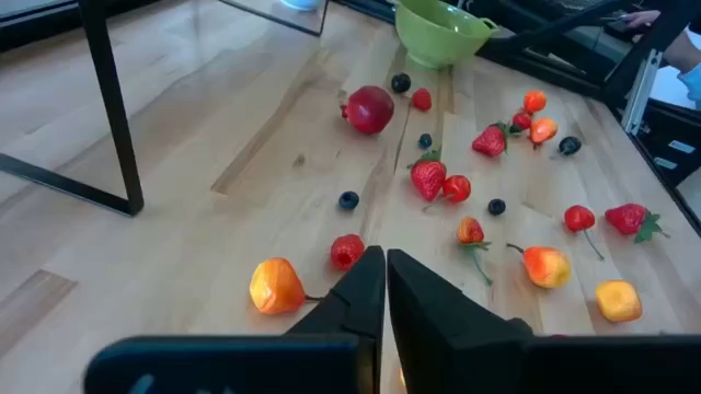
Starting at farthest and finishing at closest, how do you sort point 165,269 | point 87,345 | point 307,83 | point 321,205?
point 307,83, point 321,205, point 165,269, point 87,345

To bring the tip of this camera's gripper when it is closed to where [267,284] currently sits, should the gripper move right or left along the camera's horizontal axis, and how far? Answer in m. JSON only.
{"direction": "left", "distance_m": 0.060}

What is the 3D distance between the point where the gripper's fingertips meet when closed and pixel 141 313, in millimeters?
167

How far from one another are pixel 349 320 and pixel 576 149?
515 mm

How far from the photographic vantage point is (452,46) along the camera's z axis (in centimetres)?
48.4

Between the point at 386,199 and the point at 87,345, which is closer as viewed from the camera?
the point at 87,345

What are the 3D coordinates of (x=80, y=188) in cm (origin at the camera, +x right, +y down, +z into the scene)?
(-19.2, -0.8, 24.6)

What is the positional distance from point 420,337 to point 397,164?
0.981 feet

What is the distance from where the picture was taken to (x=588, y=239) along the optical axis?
0.36m

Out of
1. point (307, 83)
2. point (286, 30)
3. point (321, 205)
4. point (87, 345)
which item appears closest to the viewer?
point (87, 345)

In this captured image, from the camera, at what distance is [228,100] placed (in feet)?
1.20

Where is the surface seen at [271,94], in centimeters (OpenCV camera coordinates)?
(-9.1, -11.7, 39.2)

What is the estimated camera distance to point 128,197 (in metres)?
0.23

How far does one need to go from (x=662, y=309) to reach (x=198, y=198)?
0.41m

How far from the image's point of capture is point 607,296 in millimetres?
284

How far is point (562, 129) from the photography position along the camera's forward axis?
1.703 ft

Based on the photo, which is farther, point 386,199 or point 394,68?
point 394,68

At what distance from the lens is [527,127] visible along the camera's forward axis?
1.610ft

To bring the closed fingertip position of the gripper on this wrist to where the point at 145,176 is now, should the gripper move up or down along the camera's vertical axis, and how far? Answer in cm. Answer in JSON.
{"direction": "up", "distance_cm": 3.7}

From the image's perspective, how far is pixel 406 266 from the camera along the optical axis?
91mm

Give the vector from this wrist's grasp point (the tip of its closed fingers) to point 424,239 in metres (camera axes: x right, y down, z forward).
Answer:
(0.050, 0.014, 0.192)

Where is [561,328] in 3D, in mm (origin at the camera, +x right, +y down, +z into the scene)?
(160, 99, 270)

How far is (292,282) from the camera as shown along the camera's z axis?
21.1cm

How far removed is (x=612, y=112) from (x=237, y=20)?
66.2 cm

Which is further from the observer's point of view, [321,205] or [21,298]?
[321,205]

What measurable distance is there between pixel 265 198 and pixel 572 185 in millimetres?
362

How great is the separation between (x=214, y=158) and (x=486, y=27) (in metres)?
0.43
